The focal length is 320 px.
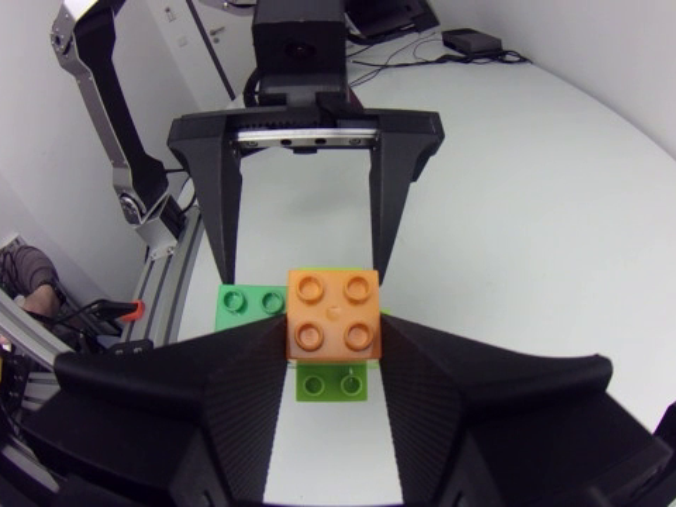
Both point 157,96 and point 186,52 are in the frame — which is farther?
point 186,52

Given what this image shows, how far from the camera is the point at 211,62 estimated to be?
2239 millimetres

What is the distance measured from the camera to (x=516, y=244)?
1.090ft

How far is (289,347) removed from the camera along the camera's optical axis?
0.107 metres

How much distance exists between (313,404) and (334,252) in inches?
7.64

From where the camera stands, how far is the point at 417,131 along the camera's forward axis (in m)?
0.157

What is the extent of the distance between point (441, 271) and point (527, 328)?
4.59 inches

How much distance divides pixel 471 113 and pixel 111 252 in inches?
65.56

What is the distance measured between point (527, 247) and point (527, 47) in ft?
2.421

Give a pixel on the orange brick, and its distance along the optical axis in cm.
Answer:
(333,317), 11.0 cm

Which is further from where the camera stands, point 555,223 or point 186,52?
point 186,52

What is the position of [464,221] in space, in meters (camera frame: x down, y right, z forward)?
(-0.038, 0.157, 0.378)

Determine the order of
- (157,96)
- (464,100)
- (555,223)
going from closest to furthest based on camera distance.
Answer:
(555,223) < (464,100) < (157,96)

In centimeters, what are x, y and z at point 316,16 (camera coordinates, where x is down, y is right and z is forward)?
(-10.4, -1.0, 11.3)

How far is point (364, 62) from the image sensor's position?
0.955m

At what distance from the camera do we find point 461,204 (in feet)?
1.307

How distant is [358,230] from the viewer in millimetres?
424

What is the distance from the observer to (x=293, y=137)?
0.563 feet
